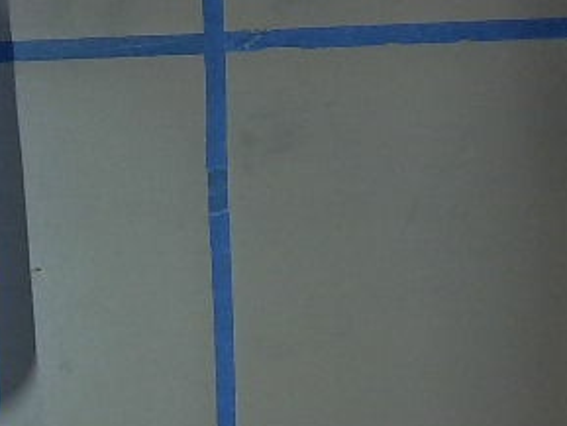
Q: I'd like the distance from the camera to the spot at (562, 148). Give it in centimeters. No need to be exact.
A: 47 cm from the camera.
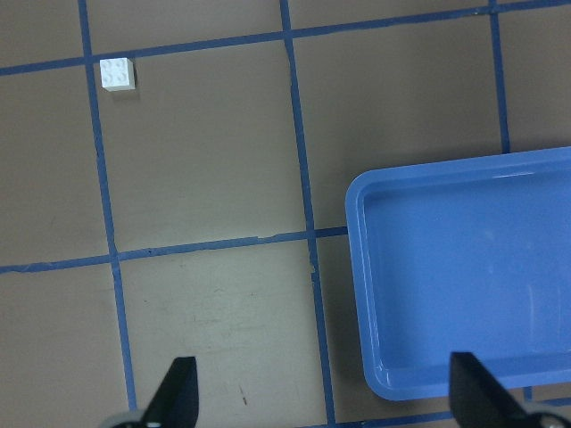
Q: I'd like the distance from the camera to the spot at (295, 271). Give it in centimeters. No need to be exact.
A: 50 cm from the camera.
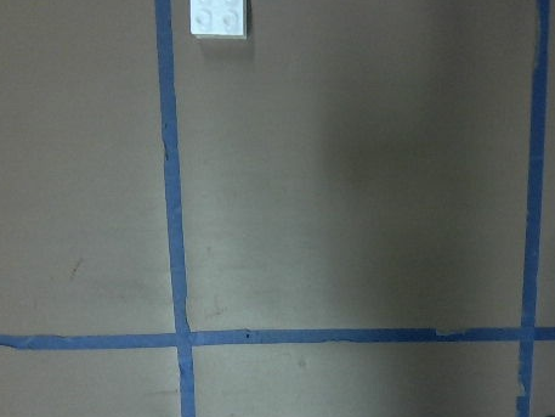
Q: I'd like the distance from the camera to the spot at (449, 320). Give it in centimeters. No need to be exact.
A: 39 cm from the camera.
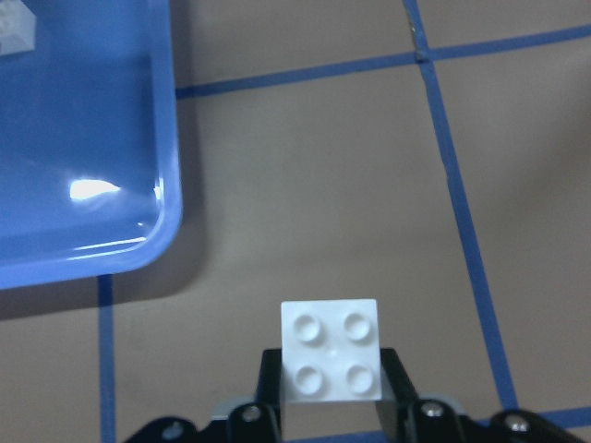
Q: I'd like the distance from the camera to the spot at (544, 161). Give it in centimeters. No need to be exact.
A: 28 cm from the camera.
